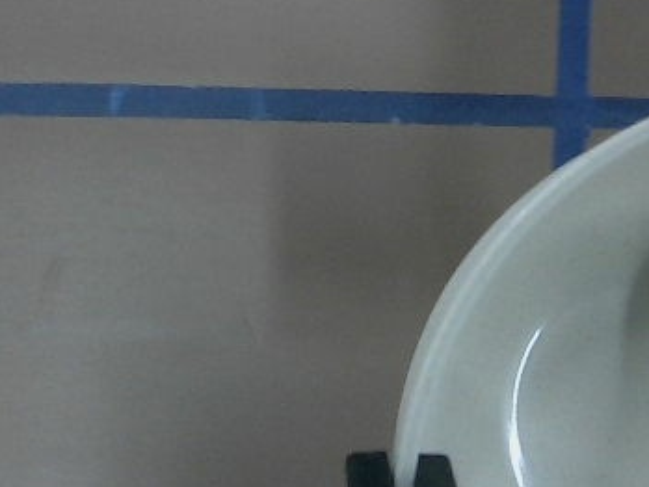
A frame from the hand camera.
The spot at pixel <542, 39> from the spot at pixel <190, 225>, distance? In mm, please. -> around 122 millimeters
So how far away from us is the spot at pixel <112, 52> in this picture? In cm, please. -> around 25.7 centimeters
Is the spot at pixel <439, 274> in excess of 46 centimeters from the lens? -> no
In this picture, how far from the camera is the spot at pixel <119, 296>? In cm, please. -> around 26.2 centimeters
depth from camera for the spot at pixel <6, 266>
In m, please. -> around 0.260 meters
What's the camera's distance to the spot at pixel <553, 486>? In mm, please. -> around 217 millimeters
